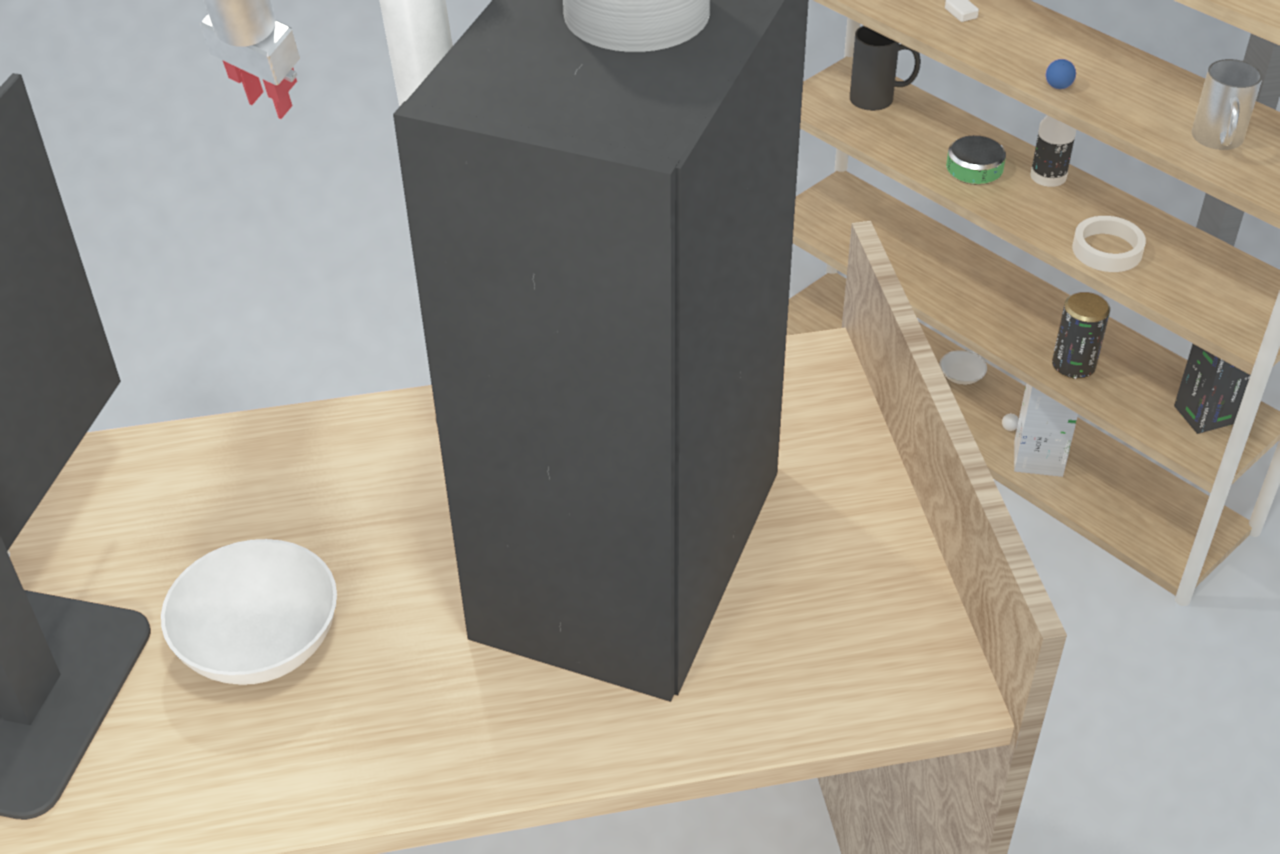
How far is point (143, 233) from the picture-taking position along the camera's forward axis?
314.1cm

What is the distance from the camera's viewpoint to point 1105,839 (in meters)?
2.18

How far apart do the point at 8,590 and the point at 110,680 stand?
0.14 m

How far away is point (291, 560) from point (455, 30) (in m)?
2.38

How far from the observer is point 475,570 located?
1393mm

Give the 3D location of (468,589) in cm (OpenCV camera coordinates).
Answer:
(-14.8, 14.0, 141.6)

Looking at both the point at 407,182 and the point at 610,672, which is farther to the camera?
the point at 610,672

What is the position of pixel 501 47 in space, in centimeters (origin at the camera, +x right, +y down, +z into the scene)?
(-9.6, -26.3, 113.4)

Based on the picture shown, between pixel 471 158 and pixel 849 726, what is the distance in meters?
0.61

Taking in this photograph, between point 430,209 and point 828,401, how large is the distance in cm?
66.5

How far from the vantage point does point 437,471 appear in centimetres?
161.9

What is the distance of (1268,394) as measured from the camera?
278.3 centimetres

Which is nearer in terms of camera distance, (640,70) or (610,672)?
(640,70)

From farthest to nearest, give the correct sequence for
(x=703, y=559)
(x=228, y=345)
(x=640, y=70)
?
(x=228, y=345)
(x=703, y=559)
(x=640, y=70)

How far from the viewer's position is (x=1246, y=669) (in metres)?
2.38

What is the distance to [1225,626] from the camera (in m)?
2.43

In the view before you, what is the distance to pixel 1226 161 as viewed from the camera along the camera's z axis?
2076 millimetres
